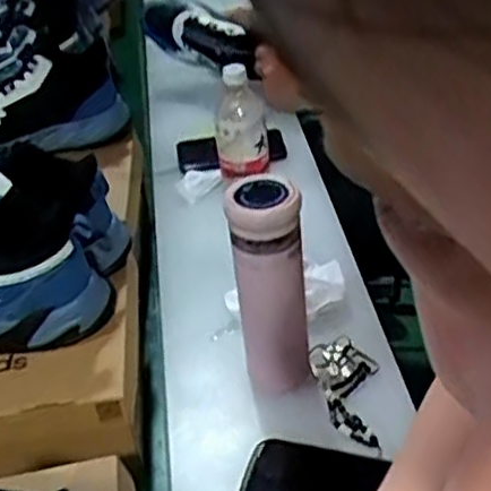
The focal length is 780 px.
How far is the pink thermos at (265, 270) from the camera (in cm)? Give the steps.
Edges: (258, 173), (290, 391)
Actual size parallel to the image plane ≈ 20.9 cm
Size in the image = √((290 − 258)² + (391 − 173)²) = 220 px
Distance from the camera = focal length × actual size / size in the image = 780 × 20.9 / 220 = 74.1 cm
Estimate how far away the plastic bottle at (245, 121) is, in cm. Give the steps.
Edges: (236, 63), (244, 176)
Actual size parallel to the image plane ≈ 15.3 cm
Size in the image = √((244 − 236)² + (176 − 63)²) = 113 px
Distance from the camera = focal length × actual size / size in the image = 780 × 15.3 / 113 = 105.6 cm
